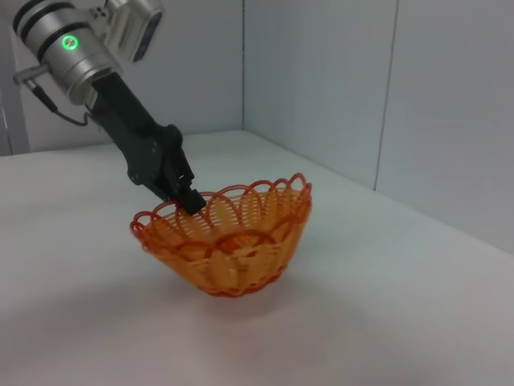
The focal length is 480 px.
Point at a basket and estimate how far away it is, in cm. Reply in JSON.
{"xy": [229, 263], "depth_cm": 36.8}
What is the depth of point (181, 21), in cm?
86.9
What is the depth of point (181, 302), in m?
0.419
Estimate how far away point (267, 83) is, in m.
0.885
